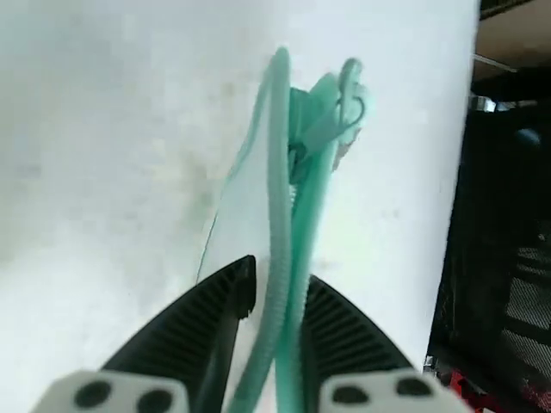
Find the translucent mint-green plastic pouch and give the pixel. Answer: (277, 173)
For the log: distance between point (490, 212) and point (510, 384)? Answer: Around 23.9 cm.
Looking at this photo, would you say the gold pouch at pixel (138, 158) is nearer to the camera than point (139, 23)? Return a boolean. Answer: There isn't a gold pouch in this view.
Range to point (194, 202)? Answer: 31.1 cm.
